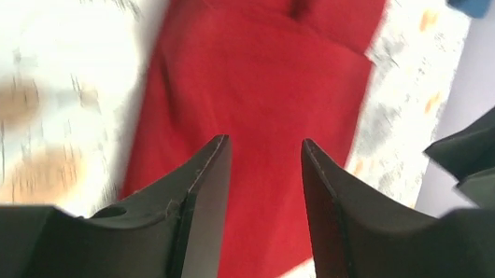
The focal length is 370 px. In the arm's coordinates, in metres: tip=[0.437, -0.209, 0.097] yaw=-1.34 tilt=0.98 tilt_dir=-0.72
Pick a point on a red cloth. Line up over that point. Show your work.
Red cloth: at (260, 63)
Where the gripper would land: (161, 103)
Error right in the image ≈ 0.076 m
Error up in the image ≈ 0.006 m
Image right, in the arm's axes = (cos(yaw), sin(yaw)) = (cos(-1.34), sin(-1.34)) = (0.229, -0.973)
Image up, in the arm's axes = (-sin(yaw), cos(yaw)) = (0.973, 0.229)
Move = error right × image right + error up × image up = 0.076 × (0.229, -0.973) + 0.006 × (0.973, 0.229) = (0.023, -0.073) m
Goal = tip + move = (0.437, -0.209) + (0.023, -0.073) = (0.460, -0.282) m
Distance to move = √(0.023² + (-0.073)²) = 0.077 m
Lined up to begin with (within 0.02 m)? 0.077 ≥ 0.02, so no
